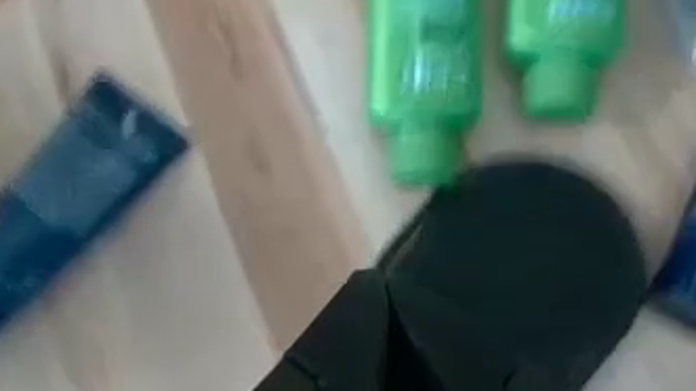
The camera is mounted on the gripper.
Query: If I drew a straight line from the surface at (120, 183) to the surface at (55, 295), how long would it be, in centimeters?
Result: 4.8
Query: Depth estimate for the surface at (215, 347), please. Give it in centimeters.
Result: 23.4
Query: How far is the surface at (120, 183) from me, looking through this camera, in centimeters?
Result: 23.9
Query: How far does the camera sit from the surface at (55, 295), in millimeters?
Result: 243
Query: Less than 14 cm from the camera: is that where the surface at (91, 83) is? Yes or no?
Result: No
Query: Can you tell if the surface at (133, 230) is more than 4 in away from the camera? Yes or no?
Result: Yes
